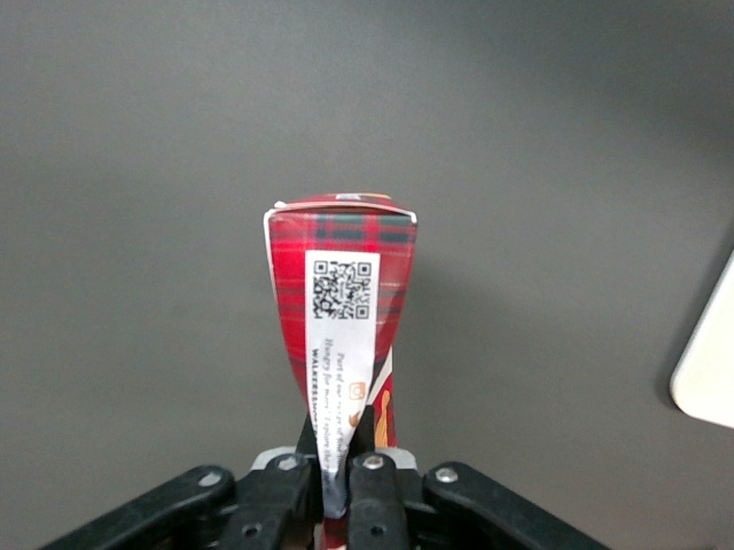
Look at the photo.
camera to the red cookie box @ (342, 293) distance pls
No need to be exact.

~12 cm

What's the camera's distance to point (304, 284)? No need to be exact.

~12 cm

For this image, determine the depth of point (657, 366). No need to be exact.

~45 cm

